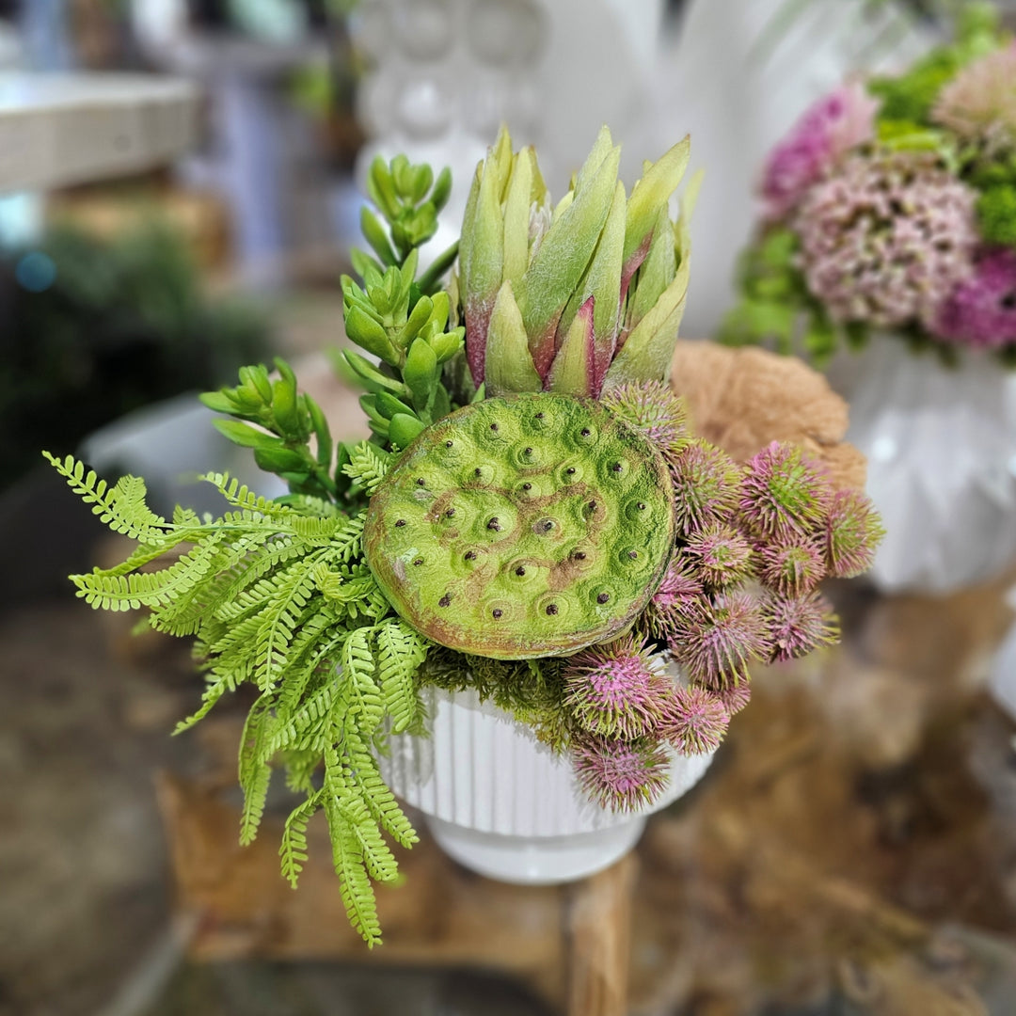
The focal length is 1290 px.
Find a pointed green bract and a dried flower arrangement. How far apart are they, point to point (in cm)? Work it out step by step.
Pointed green bract: at (567, 269), depth ≈ 40.9 cm
Dried flower arrangement: at (490, 518), depth ≈ 39.4 cm
Difference in the image plane ≈ 8.3 cm
Depth difference = 40.9 - 39.4 = 1.5 cm
Total distance = sqrt(difference in the image plane^2 + depth difference^2) = sqrt(8.3^2 + 1.5^2) = 8.4 cm
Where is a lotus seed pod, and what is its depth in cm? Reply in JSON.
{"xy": [522, 528], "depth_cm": 39.5}
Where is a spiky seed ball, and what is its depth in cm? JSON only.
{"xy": [614, 689], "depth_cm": 38.5}
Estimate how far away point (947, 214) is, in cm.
55.4
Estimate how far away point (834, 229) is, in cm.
57.5
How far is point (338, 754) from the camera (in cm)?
39.8
